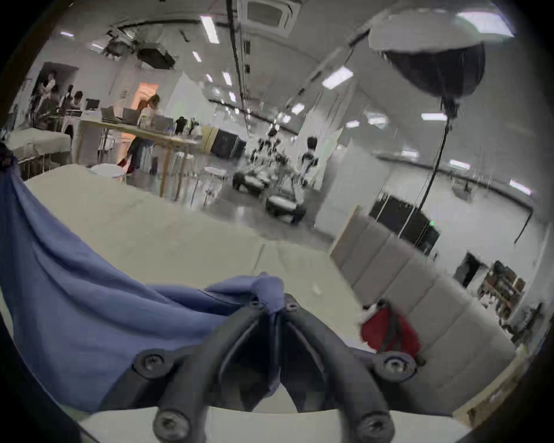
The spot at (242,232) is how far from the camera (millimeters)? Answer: 853 millimeters
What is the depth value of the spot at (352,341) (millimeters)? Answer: 440 millimeters
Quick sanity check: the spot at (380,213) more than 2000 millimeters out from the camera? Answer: yes
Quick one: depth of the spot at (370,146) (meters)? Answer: 6.65 meters
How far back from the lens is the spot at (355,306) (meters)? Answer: 0.63 meters
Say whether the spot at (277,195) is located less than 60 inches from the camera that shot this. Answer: no
